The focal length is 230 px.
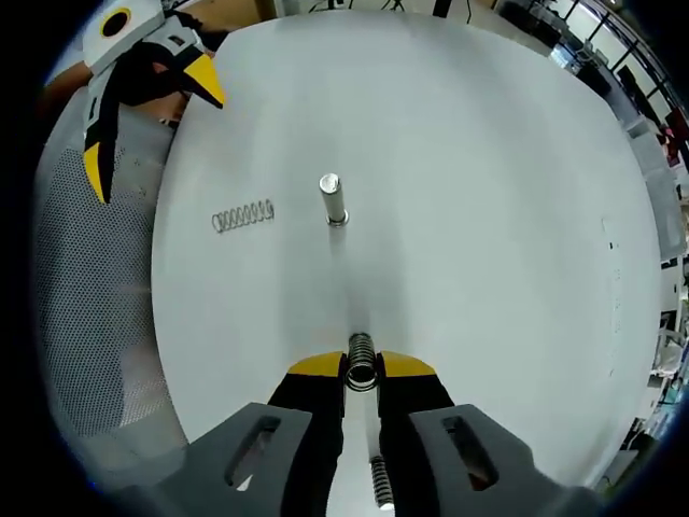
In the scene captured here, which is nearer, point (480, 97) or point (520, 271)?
point (520, 271)

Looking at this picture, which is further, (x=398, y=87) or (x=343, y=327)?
(x=398, y=87)

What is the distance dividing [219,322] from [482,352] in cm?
20.9

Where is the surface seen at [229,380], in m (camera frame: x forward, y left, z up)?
(0.143, 0.099, -0.100)

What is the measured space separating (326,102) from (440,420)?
0.242 m

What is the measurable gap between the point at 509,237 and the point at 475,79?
220 mm

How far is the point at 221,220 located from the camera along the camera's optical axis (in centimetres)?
16.4

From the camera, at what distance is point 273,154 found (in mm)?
174

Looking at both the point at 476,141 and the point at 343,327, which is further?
the point at 476,141

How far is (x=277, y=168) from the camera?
0.172 m

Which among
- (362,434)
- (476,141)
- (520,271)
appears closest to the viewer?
(362,434)

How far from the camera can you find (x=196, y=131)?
181mm

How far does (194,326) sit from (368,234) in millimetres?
162

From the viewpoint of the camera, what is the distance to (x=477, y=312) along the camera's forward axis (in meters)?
0.154

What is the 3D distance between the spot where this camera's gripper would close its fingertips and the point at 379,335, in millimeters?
30

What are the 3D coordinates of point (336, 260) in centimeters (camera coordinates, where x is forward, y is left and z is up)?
(16.0, 1.2, -0.3)

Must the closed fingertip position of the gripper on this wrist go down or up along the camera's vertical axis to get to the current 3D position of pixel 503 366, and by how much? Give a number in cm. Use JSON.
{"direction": "down", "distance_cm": 3.3}

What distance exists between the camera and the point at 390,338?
0.495 feet

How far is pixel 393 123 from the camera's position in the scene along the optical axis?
0.593 ft

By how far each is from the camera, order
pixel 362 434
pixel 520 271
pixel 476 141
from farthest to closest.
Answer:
pixel 476 141
pixel 520 271
pixel 362 434

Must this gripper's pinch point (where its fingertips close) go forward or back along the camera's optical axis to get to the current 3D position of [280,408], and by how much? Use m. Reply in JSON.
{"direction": "back", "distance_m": 0.068}

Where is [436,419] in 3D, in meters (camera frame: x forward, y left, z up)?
(0.051, -0.024, -0.048)

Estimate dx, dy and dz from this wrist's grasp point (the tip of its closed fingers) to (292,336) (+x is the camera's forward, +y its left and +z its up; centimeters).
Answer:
(2.5, 4.7, 0.4)

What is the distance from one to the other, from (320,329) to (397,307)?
56 mm

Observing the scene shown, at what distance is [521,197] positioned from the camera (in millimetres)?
172

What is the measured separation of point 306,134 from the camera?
0.582 ft

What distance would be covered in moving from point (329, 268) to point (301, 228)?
0.036m
